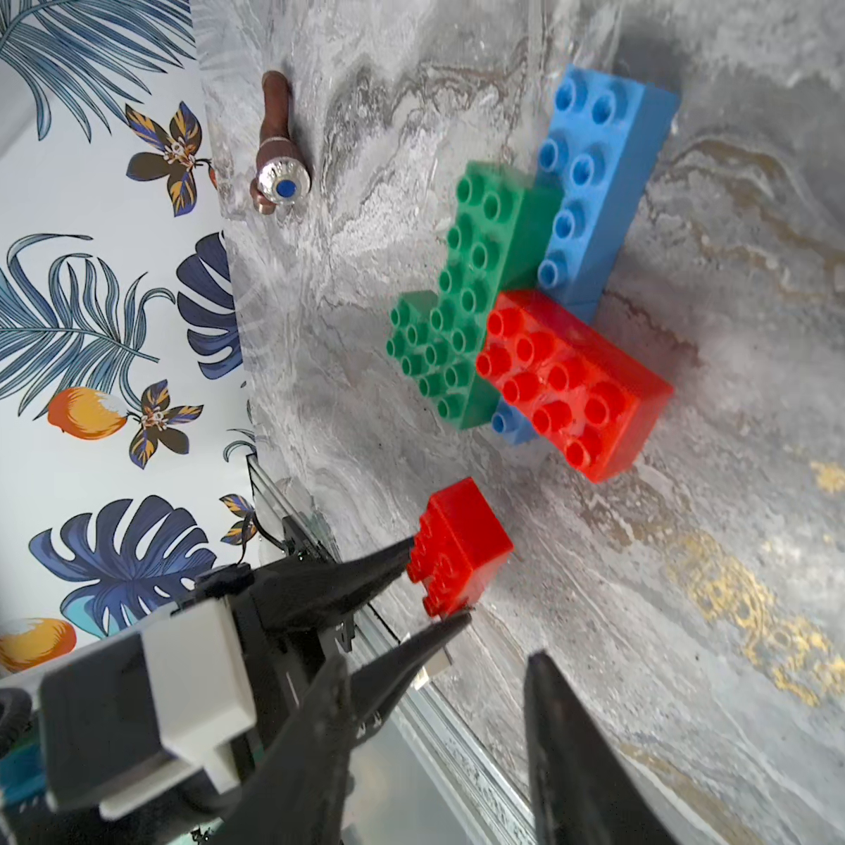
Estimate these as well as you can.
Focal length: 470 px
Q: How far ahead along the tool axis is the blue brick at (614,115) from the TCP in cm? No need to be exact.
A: Around 10 centimeters
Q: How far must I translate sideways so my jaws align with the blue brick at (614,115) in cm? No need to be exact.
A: Right 5 centimeters
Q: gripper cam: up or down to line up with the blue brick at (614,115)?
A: Up
